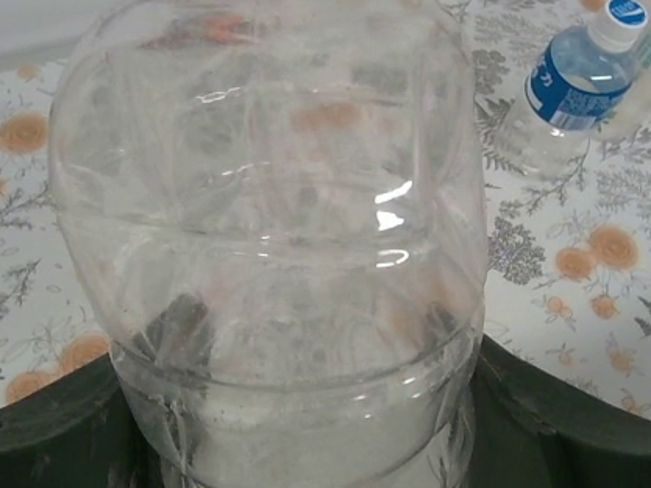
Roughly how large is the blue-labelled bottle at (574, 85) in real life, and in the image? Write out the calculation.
True span ≈ 16.1 cm
Edges: (517, 167), (635, 0)
Apparent span = √((635 − 517)² + (167 − 0)²) = 204 px
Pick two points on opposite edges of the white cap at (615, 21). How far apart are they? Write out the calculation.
True span ≈ 2.9 cm
Edges: (603, 11), (637, 38)
Apparent span = √((637 − 603)² + (38 − 11)²) = 43 px
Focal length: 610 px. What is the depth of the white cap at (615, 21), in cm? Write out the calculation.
Depth = focal length × true span ÷ apparent span = 610 × 2.9 ÷ 43 = 41.1 cm
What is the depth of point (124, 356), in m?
0.104
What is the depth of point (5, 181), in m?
0.465
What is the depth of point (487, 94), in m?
0.562
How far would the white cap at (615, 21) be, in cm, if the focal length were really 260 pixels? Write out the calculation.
Depth = focal length × true span ÷ apparent span = 260 × 2.9 ÷ 43 = 17.5 cm
